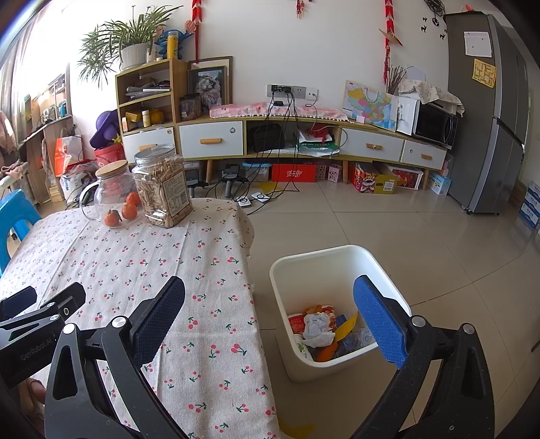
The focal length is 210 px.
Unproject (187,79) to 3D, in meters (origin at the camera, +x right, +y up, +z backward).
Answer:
(-0.532, 0.902, -1.032)

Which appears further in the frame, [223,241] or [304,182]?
[304,182]

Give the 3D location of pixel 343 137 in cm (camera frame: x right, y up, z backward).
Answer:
(42.8, 48.4, -109.4)

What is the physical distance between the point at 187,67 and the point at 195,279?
1.353 m

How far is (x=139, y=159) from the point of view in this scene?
0.316 metres

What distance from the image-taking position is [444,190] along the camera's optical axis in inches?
50.18

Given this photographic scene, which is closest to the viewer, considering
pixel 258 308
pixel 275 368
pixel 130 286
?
pixel 130 286

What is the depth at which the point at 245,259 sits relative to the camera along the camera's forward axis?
339 millimetres

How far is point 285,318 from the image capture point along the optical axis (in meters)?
0.291

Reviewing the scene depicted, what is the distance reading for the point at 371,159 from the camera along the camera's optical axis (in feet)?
3.849

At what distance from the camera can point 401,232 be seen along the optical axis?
894 mm

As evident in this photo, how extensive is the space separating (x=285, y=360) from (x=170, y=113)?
55.66 inches

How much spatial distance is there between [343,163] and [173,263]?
1202mm

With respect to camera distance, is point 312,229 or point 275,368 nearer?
point 275,368

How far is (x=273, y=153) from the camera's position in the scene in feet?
3.691

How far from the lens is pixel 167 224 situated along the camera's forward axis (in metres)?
0.375

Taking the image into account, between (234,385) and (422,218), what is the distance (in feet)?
4.194

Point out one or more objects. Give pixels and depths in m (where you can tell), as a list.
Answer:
- low cabinet (304,135): 1.147 m
- white trash bin (379,272): 0.365 m
- fridge (489,111)
